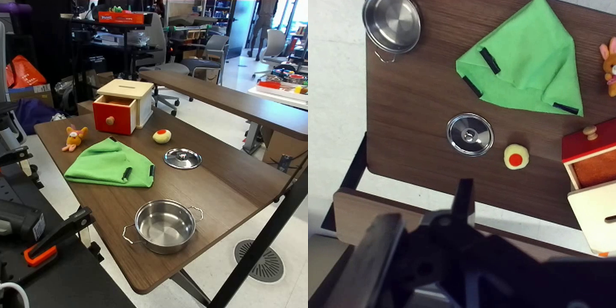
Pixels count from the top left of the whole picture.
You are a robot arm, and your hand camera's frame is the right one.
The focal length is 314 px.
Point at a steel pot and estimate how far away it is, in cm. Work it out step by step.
Pixel: (393, 23)
Edges: (364, 26), (421, 26)
Size in pixels = 421 − 364 = 57 px
Physical size ≈ 9.2 cm
Depth = focal length × physical size ÷ size in pixels = 314 × 9.2 ÷ 57 = 50.7 cm
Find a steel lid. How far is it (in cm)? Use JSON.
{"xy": [470, 134], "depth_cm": 62.7}
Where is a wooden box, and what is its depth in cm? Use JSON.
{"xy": [613, 209], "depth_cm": 53.7}
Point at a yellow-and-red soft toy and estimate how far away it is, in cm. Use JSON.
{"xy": [516, 156], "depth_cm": 61.6}
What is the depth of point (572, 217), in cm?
70.1
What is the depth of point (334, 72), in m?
1.486
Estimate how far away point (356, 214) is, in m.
0.639
